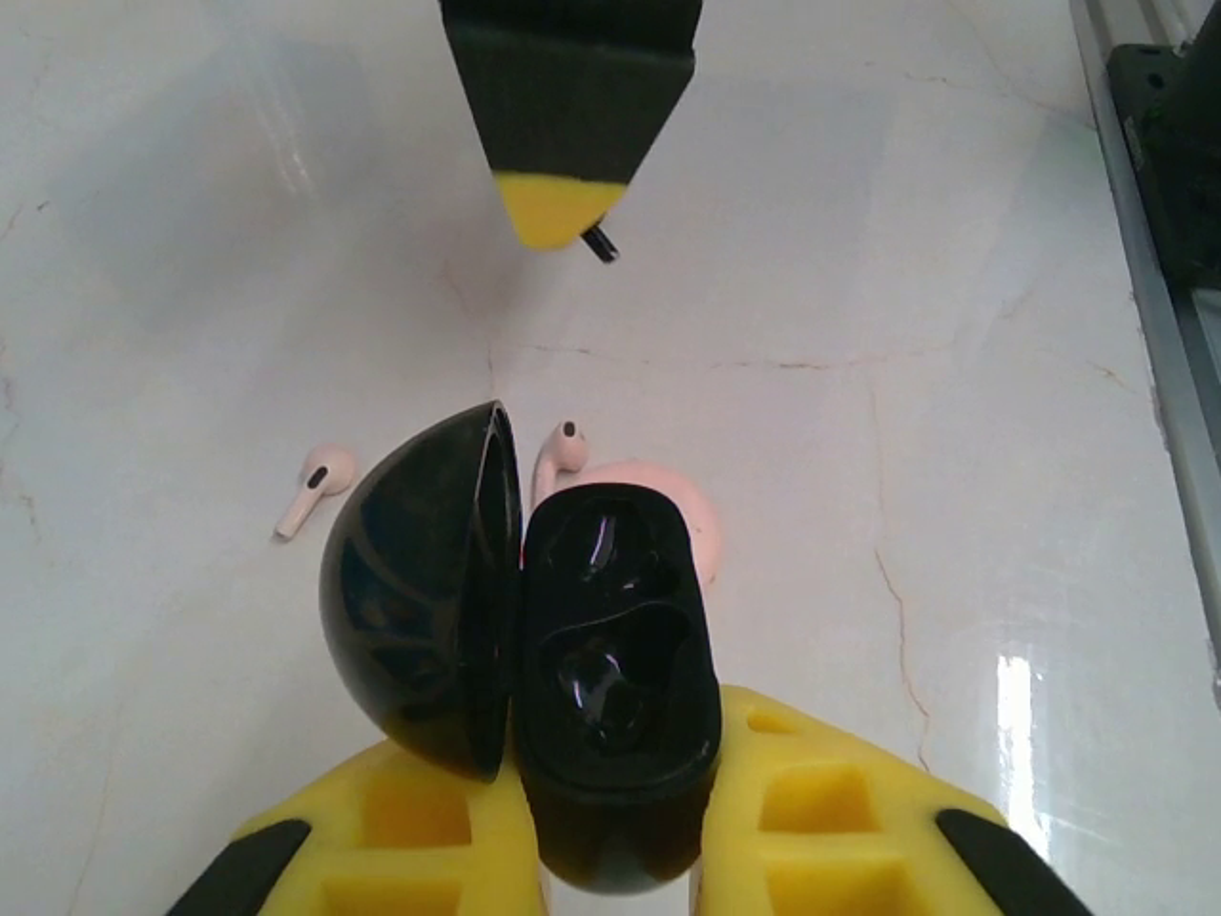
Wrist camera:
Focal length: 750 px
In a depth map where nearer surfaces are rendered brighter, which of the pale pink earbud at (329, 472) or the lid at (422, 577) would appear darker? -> The pale pink earbud.
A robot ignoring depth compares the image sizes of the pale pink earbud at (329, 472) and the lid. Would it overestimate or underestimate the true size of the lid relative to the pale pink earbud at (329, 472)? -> Overestimate.
